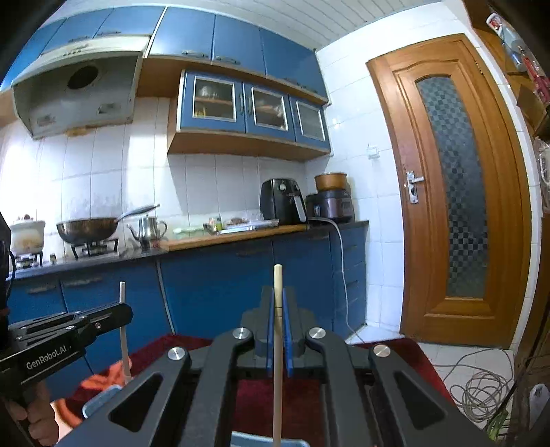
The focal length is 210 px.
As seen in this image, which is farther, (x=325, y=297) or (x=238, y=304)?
(x=325, y=297)

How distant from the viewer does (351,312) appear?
1.27 metres

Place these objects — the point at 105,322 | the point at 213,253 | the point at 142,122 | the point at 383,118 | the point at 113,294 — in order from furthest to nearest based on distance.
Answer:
the point at 383,118 → the point at 142,122 → the point at 213,253 → the point at 113,294 → the point at 105,322

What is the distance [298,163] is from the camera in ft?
5.45

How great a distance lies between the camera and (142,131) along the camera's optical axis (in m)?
0.95

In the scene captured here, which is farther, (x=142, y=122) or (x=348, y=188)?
(x=348, y=188)

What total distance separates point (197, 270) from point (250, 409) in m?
0.54

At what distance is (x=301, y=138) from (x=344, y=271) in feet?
2.91

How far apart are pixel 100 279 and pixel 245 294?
1.786 ft

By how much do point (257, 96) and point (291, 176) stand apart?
0.70 m

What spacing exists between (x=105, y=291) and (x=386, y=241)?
1.47m

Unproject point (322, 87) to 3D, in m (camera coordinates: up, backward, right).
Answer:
(1.185, -1.319, 0.368)

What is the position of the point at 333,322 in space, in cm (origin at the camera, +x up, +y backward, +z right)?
(-50.0, -115.3, 34.6)

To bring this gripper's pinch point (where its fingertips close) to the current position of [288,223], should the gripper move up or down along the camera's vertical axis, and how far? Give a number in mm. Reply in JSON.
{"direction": "up", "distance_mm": 120}

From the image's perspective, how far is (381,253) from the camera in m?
1.27

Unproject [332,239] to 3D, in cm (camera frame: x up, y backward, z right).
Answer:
(-0.7, -112.0, 30.9)

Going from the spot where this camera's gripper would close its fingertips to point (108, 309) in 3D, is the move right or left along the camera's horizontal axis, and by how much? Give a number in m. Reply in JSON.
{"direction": "left", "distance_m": 0.133}

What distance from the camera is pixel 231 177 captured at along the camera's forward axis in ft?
4.29

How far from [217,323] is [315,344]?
74.9 centimetres

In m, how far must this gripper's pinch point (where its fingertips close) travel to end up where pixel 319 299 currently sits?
1.00

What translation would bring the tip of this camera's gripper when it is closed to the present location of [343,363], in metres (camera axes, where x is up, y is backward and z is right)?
(-0.005, 0.070, 0.022)

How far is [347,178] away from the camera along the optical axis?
4.615 ft

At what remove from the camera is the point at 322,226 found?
3.439 ft

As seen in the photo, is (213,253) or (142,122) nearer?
(213,253)

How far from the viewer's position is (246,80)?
3.290 ft

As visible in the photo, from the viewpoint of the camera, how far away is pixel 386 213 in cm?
121.1

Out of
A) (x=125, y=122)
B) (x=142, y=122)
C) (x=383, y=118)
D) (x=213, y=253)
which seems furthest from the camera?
(x=383, y=118)
